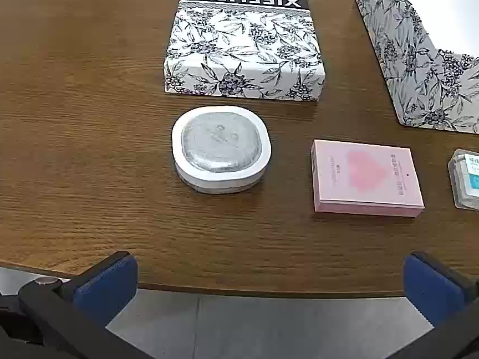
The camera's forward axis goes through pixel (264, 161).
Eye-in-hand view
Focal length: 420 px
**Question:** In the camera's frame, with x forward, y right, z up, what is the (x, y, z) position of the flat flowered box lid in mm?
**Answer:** [428, -28, 136]

